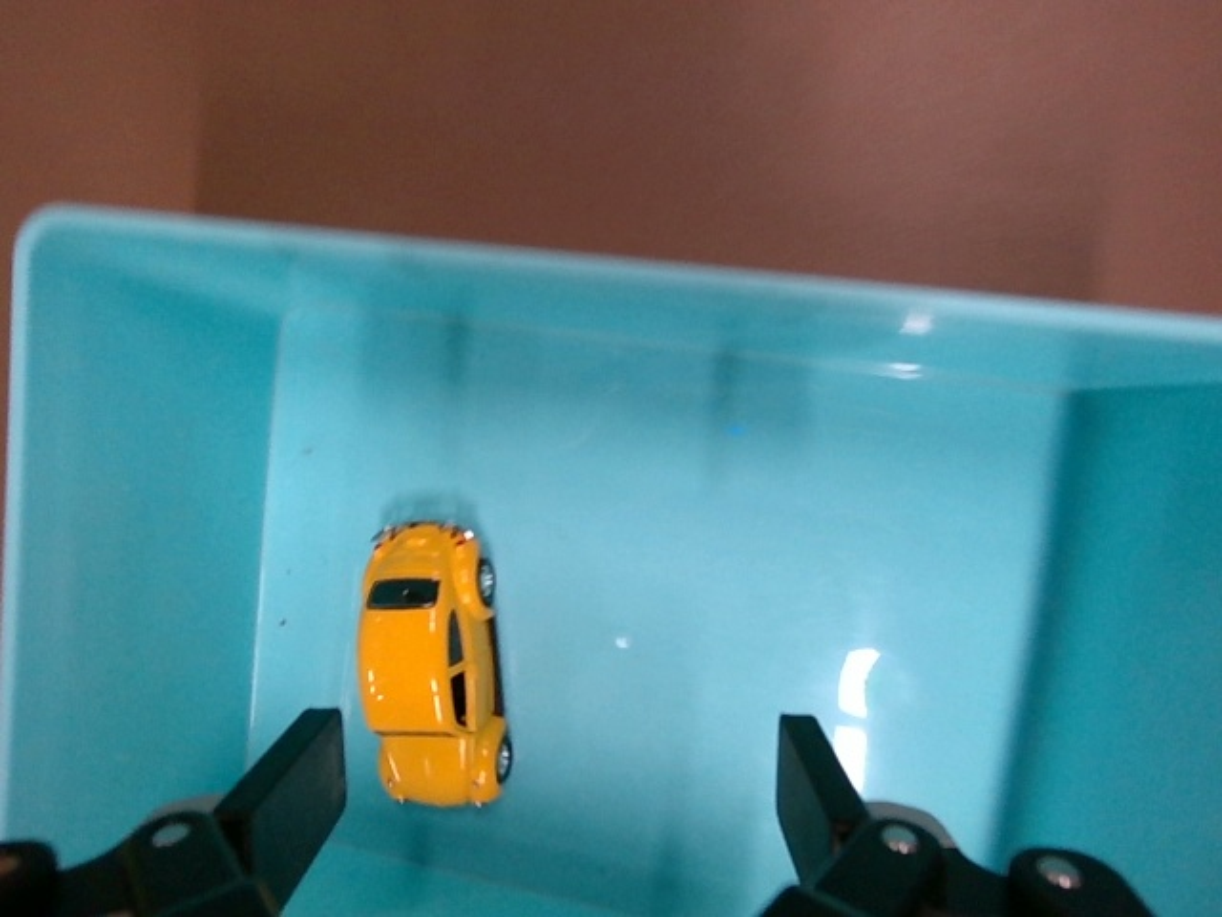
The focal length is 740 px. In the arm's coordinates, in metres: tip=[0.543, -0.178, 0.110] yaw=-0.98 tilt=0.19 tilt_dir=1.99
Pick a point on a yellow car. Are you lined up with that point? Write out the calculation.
Yellow car: at (426, 640)
Where the gripper would land: (640, 596)
Offset right in the picture ~ -0.066 m
Offset up in the picture ~ -0.007 m
Picture right, in the arm's axes = (cos(yaw), sin(yaw)) = (cos(-0.98), sin(-0.98)) = (0.557, -0.830)
Picture up, in the arm's axes = (-sin(yaw), cos(yaw)) = (0.830, 0.557)
Move = offset right * picture right + offset up * picture up = -0.066 * (0.557, -0.830) + (-0.007) * (0.830, 0.557) = (-0.043, 0.051) m
New position = tip + move = (0.543, -0.178) + (-0.043, 0.051) = (0.500, -0.127) m
Distance to move = sqrt((-0.043)**2 + 0.051**2) = 0.067 m
Lined up (within 0.02 m)? 0.067 >= 0.02, so no
